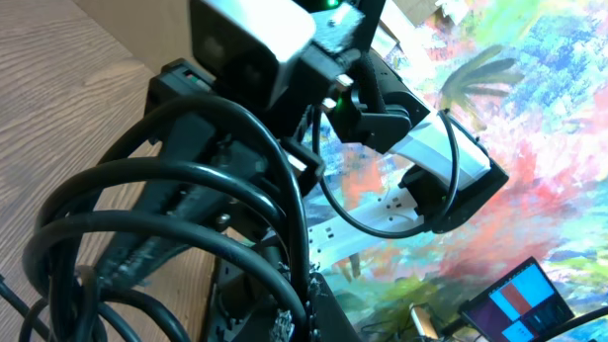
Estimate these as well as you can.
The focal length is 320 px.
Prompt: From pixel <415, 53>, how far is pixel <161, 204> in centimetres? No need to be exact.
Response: Estimated: 92 cm.

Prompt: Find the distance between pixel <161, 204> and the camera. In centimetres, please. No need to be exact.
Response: It's 14 cm away.

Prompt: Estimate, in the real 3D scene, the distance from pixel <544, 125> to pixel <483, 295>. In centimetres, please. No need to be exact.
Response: Somewhere around 67 cm.

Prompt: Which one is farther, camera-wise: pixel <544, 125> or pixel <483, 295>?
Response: Pixel <483, 295>.

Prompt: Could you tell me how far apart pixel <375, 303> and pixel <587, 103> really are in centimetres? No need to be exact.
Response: My estimate is 109 cm.

